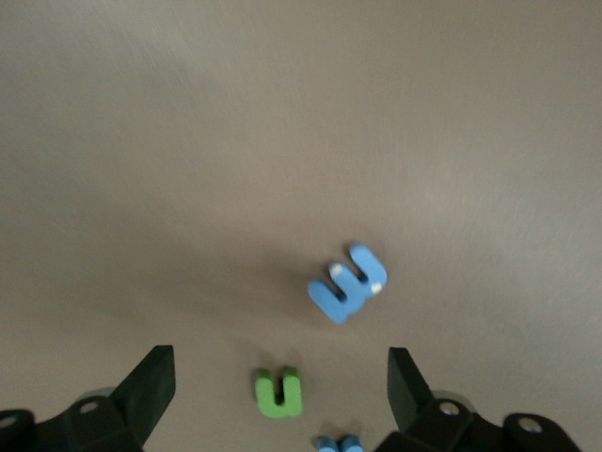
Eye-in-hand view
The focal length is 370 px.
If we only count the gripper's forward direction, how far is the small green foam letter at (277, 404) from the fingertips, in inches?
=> 1 inch
